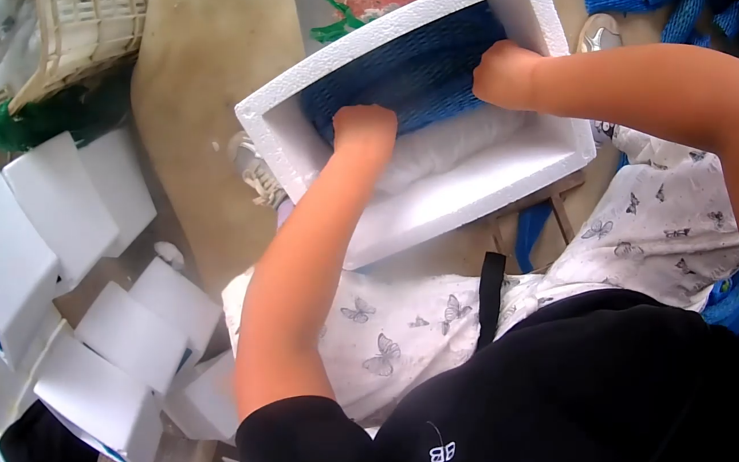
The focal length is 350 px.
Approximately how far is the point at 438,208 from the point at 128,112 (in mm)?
611

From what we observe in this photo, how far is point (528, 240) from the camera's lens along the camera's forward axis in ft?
2.090

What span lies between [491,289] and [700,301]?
0.288 meters

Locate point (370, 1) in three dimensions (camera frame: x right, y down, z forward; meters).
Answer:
(-0.007, -0.301, 0.397)

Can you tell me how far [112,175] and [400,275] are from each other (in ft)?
2.084

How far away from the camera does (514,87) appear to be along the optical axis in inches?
11.60

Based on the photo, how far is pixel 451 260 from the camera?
2.414ft

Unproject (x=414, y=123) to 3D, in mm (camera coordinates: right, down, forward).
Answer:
(55, -134, 423)

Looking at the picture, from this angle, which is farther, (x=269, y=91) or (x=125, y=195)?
(x=125, y=195)

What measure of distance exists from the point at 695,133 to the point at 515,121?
28.9cm

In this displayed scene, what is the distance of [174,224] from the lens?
743mm

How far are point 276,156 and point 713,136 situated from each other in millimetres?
372

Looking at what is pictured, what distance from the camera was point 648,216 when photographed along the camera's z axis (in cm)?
30.6

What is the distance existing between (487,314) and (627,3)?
563 mm

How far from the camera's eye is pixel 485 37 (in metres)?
0.376

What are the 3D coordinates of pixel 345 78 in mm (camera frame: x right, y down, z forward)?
(-33, -184, 401)

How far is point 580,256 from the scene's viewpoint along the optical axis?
0.375 metres

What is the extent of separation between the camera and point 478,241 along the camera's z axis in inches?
27.09

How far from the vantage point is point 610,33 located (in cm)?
40.0
